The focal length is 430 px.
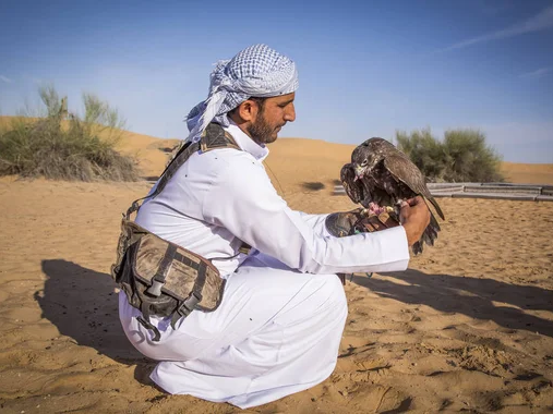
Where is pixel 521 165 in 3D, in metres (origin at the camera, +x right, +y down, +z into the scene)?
(23.83, -4.08, 41.62)

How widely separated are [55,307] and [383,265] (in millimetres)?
3032

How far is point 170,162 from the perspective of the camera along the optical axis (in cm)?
217

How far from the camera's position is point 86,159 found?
49.3 ft

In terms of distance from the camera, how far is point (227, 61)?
2.37m

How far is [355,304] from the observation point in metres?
4.10

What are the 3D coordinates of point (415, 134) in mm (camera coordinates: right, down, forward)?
(6319, -3312, 19511)

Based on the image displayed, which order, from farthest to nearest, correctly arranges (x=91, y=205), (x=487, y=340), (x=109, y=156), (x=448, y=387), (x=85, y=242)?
1. (x=109, y=156)
2. (x=91, y=205)
3. (x=85, y=242)
4. (x=487, y=340)
5. (x=448, y=387)

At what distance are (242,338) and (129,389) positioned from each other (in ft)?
2.47

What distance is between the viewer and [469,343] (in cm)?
309

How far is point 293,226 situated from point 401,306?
2520 millimetres

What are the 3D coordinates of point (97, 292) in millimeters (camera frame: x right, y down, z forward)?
(-1790, 856, 4250)

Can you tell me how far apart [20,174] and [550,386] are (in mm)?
15124

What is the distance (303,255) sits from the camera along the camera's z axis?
2.01 metres

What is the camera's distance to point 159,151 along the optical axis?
34166mm

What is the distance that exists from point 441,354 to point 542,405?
2.30ft

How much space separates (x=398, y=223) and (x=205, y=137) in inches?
43.2

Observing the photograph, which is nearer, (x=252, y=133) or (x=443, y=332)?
(x=252, y=133)

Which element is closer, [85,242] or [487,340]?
[487,340]

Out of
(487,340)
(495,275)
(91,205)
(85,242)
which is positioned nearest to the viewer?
(487,340)

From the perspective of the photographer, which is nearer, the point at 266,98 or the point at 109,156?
the point at 266,98

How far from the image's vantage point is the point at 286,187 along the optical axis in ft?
60.2

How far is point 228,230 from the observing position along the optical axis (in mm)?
2082
